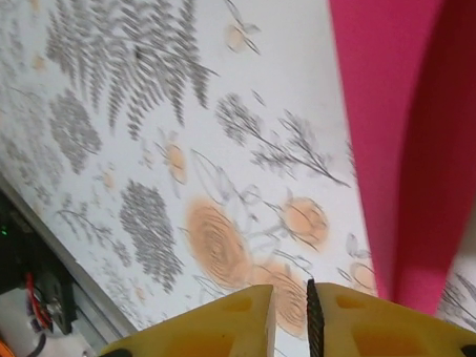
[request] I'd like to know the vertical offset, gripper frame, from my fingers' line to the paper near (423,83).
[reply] In gripper coordinates, the vertical delta from the gripper's pointing axis to the paper near (423,83) is 4.5 cm up.
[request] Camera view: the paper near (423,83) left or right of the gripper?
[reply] From the hand's current position, the paper near (423,83) is to the right.
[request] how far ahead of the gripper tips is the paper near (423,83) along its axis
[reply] Looking down the gripper's axis, the fingertips are behind the paper near (423,83) by 2.2 cm.
